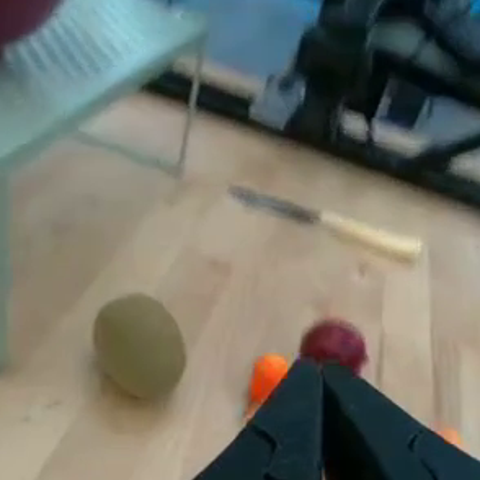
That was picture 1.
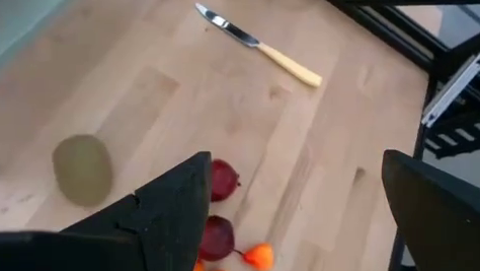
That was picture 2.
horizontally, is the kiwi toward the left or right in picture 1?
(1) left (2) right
1
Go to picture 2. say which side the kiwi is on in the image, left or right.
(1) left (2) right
1
